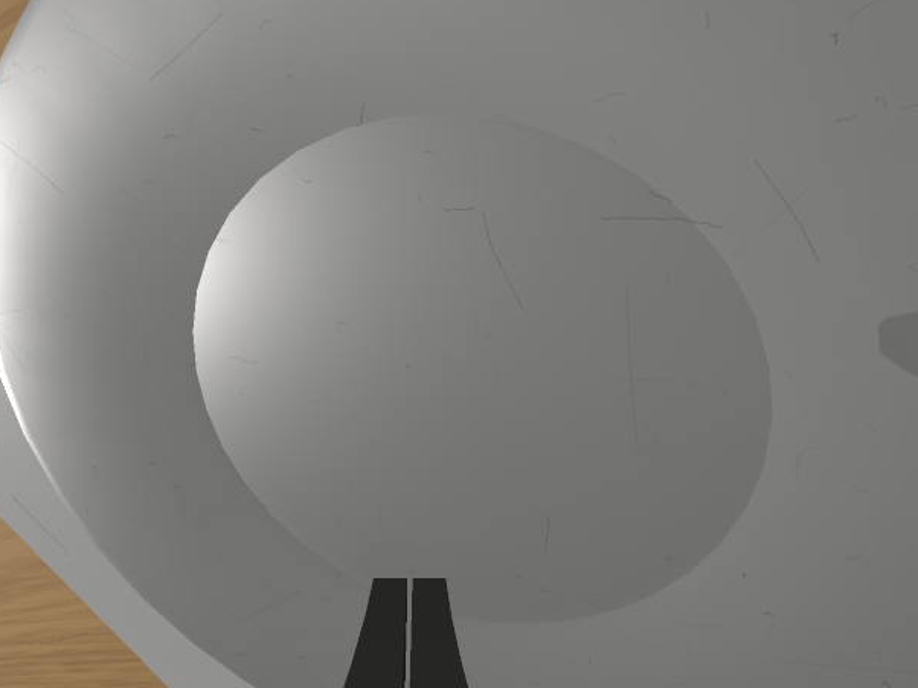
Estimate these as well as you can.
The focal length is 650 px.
[request] If the gripper were to line up with the plate near (476,304), would it shift left or right?
[reply] right
[request] how much sideways and how much vertical for the gripper to target point (17,376)
No need to be exact. Spell it out.
[reply] left: eleven centimetres, then up: one centimetre
[request] In the wrist-mounted camera's picture, how far above or below the tool's aim does the plate near (476,304) appear? No need to be exact. Spell it out.
[reply] up: four centimetres
[request] What is the lateral distance, with direction, from the gripper tips to point (645,444)? No need to be exact. Spell it out.
[reply] right: six centimetres
[request] How do I get my jaws over to point (423,418)? Need all three directions. No need to be exact. Spell it out.
[reply] right: zero centimetres, then up: zero centimetres, then forward: six centimetres
